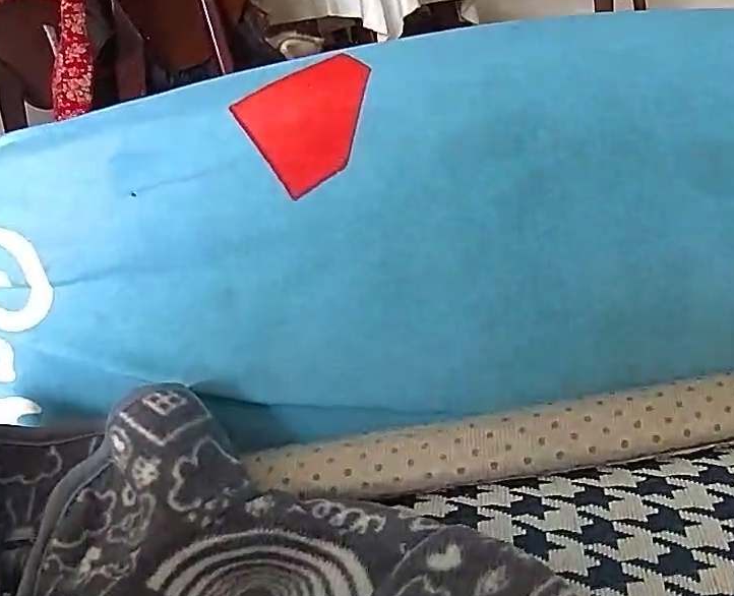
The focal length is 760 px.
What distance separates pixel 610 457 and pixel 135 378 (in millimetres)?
209

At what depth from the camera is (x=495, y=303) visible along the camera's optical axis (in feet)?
1.02

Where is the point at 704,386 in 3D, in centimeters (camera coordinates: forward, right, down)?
(29.2, 13.9, 3.3)

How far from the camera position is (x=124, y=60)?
4.679 feet

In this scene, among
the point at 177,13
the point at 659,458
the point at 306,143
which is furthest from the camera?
the point at 177,13

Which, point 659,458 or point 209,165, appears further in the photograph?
point 209,165

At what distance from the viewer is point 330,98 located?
0.32 meters

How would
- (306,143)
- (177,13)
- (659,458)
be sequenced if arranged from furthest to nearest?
(177,13)
(306,143)
(659,458)

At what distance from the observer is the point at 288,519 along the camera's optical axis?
26.3 centimetres

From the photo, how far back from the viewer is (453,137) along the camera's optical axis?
307mm

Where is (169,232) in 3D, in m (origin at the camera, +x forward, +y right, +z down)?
(0.325, -0.086, -0.031)

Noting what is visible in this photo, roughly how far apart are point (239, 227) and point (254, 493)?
11.3cm

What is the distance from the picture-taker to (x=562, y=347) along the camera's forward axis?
307mm

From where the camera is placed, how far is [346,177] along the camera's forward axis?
314 mm

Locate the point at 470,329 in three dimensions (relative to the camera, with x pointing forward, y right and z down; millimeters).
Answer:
(312, 42, 13)

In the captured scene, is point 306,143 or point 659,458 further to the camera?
point 306,143

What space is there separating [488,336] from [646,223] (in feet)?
0.27

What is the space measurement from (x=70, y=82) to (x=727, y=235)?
54.32 inches

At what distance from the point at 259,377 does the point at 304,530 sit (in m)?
0.08

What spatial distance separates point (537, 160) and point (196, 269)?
150mm

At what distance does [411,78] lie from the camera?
0.31 metres

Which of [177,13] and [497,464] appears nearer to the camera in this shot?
[497,464]

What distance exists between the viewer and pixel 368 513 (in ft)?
0.86
